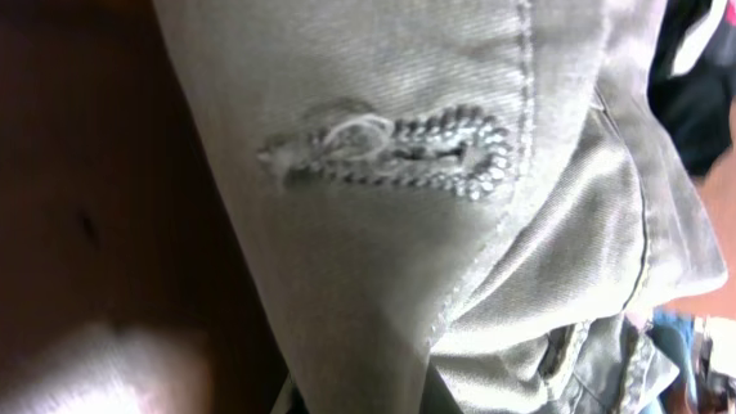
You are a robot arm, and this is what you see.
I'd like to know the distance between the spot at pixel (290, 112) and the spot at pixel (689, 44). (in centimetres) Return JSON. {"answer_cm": 45}
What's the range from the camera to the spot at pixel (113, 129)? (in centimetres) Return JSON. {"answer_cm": 9}
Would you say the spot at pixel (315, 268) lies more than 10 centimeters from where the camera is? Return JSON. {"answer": false}
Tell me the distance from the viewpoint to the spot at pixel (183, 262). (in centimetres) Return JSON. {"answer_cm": 10}
